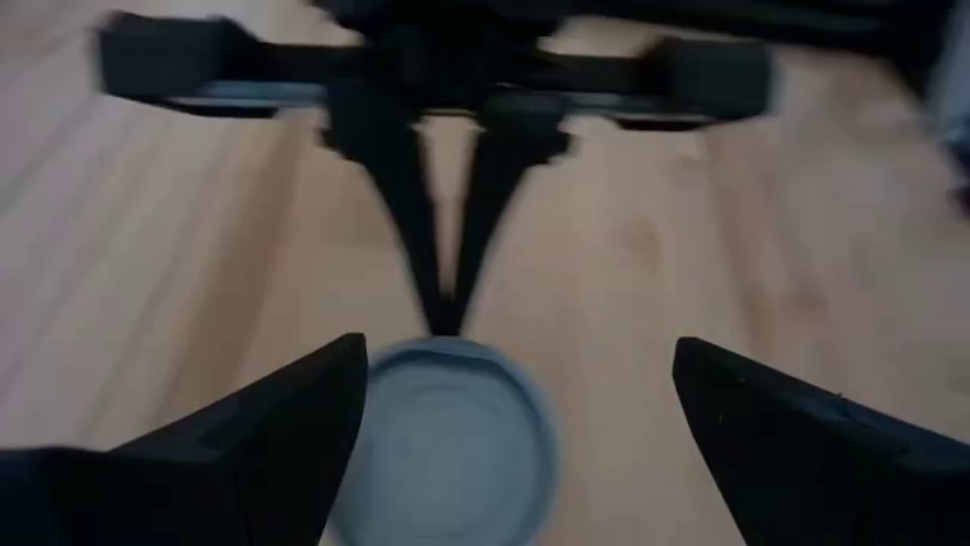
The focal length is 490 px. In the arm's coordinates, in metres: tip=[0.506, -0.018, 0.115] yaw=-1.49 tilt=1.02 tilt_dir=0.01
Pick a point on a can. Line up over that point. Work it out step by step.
Can: at (447, 442)
Spot straight below the gripper: (511, 427)
Offset right in the picture ≈ -0.018 m
Offset up in the picture ≈ -0.004 m
Picture right, in the arm's axes = (cos(yaw), sin(yaw)) = (cos(-1.49), sin(-1.49)) = (0.081, -0.997)
Picture up, in the arm's axes = (-sin(yaw), cos(yaw)) = (0.997, 0.081)
Move = offset right · picture right + offset up · picture up = -0.018 · (0.081, -0.997) + (-0.004) · (0.997, 0.081) = (-0.005, 0.018) m
New position = tip + move = (0.506, -0.018) + (-0.005, 0.018) = (0.501, 0.000) m
Length of the move = √((-0.005)² + 0.018²) = 0.019 m
Lined up before moving (within 0.02 m)? 0.019 < 0.02, so yes
